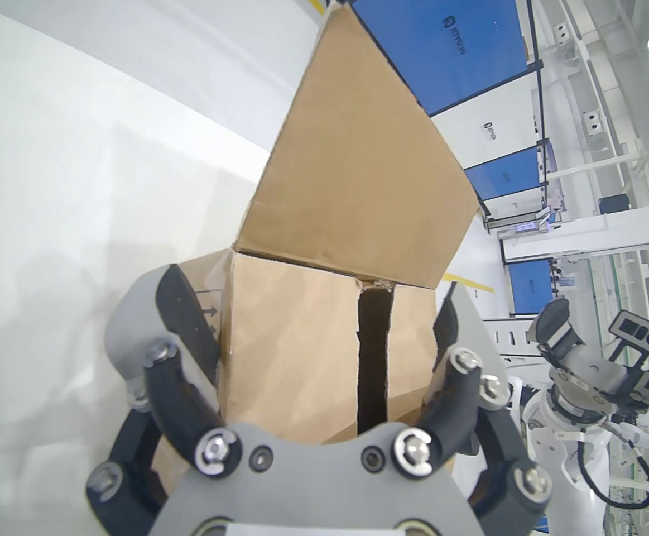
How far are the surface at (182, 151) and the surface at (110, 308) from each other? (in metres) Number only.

0.175

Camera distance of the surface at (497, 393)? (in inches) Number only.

3.1

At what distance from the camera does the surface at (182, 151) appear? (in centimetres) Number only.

28.0

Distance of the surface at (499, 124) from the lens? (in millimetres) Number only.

2832

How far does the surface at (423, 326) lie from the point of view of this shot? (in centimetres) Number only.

31.6

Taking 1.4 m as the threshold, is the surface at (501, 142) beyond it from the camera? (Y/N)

Y.

